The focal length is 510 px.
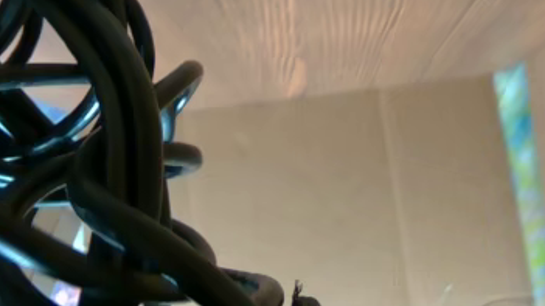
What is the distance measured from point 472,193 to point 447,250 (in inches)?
4.42

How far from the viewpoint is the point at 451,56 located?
78.7 centimetres

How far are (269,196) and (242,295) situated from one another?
863mm

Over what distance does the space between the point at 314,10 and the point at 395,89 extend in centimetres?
43.1

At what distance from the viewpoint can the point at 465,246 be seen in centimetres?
89.4

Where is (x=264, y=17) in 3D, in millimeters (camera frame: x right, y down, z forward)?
(-9, -150, 557)

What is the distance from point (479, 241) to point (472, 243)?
0.011m

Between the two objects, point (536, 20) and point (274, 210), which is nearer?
point (536, 20)

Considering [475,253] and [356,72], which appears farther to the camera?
[475,253]

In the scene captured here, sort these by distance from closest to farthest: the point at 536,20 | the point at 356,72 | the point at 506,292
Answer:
the point at 536,20
the point at 356,72
the point at 506,292

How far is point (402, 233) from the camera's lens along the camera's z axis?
0.909 m

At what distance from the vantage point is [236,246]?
942 millimetres

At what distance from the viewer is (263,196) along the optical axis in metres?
0.945

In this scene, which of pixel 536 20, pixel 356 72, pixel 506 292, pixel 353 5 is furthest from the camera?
pixel 506 292

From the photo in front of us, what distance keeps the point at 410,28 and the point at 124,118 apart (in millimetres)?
595

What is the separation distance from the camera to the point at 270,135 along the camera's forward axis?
956 mm

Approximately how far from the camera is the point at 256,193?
0.948m

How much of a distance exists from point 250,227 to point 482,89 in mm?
498

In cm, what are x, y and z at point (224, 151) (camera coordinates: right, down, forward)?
(-9.1, -0.4, 96.2)

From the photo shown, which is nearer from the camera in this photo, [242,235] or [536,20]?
[536,20]

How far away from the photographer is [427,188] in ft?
2.989

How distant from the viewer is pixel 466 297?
2.909 ft

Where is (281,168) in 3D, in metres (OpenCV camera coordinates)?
(0.018, 0.028, 0.947)
